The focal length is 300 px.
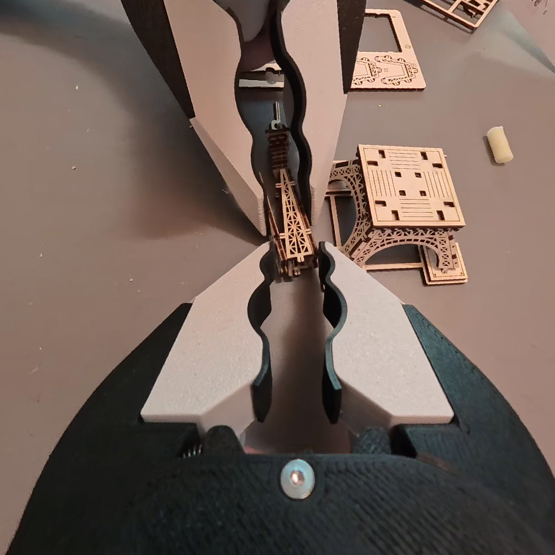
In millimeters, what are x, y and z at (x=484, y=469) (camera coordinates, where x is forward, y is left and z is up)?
(53, -38, -35)

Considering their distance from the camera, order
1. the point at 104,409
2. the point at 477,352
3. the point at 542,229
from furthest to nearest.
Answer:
1. the point at 542,229
2. the point at 477,352
3. the point at 104,409

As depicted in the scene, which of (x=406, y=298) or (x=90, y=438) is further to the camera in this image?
(x=406, y=298)

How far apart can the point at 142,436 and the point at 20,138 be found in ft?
0.69

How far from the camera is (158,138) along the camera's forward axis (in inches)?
7.51

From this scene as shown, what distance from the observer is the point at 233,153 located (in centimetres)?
13.5

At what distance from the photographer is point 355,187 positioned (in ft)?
0.51

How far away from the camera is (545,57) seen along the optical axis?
0.23 m

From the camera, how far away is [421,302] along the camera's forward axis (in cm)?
16.1

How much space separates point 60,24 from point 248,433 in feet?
0.98

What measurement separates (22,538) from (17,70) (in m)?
0.27

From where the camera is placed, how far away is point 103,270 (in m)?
0.16

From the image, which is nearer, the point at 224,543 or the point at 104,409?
the point at 224,543

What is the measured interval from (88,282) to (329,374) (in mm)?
140

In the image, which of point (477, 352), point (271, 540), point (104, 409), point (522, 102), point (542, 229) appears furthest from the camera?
point (522, 102)

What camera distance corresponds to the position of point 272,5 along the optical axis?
0.447 ft

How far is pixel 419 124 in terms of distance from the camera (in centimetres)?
20.4

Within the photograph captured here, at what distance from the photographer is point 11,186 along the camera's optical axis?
17.6 cm

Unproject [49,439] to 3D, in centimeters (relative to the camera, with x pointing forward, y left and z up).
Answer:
(13.6, 9.6, -6.9)

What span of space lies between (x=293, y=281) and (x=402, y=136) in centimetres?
13.3

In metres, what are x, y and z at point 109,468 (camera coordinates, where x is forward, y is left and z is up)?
(0.058, 0.030, -0.035)

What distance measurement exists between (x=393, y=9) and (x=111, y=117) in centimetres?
24.8
